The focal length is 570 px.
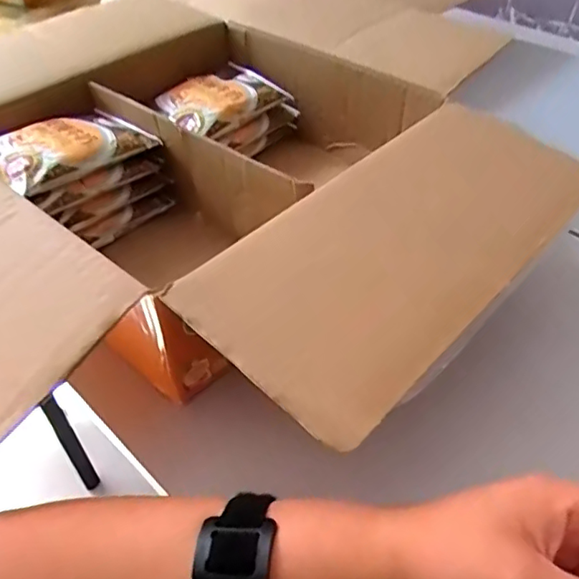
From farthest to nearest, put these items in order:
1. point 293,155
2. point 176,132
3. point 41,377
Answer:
point 293,155 → point 176,132 → point 41,377

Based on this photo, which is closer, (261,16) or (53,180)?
(53,180)

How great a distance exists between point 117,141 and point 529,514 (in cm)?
38.3

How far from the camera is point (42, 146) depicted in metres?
0.440

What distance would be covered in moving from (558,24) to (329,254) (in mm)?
879

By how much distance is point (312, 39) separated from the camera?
721 mm

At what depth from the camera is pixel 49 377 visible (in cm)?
29.9

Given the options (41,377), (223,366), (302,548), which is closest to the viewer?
(302,548)

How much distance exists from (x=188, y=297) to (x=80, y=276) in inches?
2.70

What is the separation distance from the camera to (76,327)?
0.310 metres

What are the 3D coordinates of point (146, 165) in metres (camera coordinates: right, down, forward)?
(-0.120, -0.104, 0.481)

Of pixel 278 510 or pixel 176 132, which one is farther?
pixel 176 132

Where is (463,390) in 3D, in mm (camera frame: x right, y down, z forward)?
(122, 70, 399)

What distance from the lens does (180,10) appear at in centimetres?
68.7

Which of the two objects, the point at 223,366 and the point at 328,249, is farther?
the point at 223,366

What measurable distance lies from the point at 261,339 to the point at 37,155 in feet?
0.839

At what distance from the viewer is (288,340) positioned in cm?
29.6

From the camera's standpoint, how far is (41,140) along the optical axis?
0.447m

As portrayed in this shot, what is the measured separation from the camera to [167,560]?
0.267 metres

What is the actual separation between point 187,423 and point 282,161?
1.090ft

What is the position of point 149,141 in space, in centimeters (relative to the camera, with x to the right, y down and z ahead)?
(-11.5, -12.1, 46.9)

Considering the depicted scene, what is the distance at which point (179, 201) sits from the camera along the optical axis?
526 mm

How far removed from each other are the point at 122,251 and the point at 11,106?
146mm
